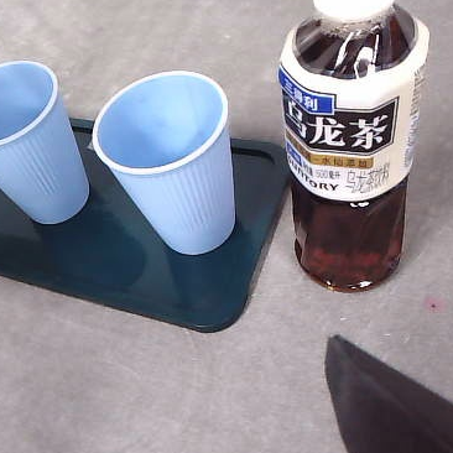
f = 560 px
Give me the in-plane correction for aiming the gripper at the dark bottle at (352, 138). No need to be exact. Right 9 cm, then up 2 cm
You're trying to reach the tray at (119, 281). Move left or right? Left
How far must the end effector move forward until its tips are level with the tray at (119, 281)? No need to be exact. 25 cm
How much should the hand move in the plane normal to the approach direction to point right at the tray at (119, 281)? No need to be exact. Left 2 cm, then down 11 cm
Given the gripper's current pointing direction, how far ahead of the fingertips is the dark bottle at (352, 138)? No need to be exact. 14 cm
